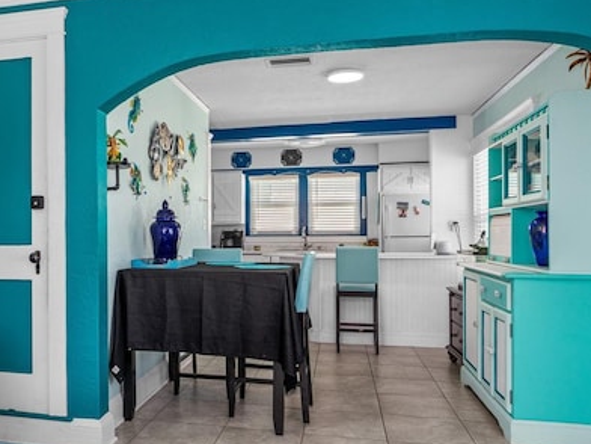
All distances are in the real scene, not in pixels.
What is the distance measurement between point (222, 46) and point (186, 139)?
6.87 feet

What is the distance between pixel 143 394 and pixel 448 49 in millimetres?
3410

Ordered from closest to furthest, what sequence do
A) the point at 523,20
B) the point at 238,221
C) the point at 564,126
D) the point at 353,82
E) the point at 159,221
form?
1. the point at 523,20
2. the point at 564,126
3. the point at 159,221
4. the point at 353,82
5. the point at 238,221

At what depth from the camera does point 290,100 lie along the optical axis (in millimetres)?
4826

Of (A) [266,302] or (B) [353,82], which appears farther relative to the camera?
(B) [353,82]

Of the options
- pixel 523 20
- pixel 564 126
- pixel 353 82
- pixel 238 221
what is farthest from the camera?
pixel 238 221

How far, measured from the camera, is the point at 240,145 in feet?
23.1

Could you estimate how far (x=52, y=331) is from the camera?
255cm

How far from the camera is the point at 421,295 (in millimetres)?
4828

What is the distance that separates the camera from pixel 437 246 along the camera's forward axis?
16.6 feet

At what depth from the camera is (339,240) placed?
705 centimetres

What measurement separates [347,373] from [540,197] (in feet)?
6.99

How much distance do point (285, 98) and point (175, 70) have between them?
2.35 metres

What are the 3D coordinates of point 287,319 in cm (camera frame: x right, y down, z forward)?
(-5, 57, 267)

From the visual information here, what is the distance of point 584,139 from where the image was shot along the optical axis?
260 cm

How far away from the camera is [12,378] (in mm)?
2642

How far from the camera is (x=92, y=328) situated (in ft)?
8.33

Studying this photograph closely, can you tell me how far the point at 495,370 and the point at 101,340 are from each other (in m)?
2.41

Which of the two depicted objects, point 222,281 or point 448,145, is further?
point 448,145

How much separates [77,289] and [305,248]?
4.67 meters

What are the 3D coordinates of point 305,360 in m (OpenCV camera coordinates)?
(0.06, 0.93, 3.07)

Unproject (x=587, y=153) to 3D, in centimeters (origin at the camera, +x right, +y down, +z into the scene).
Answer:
(165, -39, 260)

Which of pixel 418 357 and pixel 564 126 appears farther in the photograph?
pixel 418 357
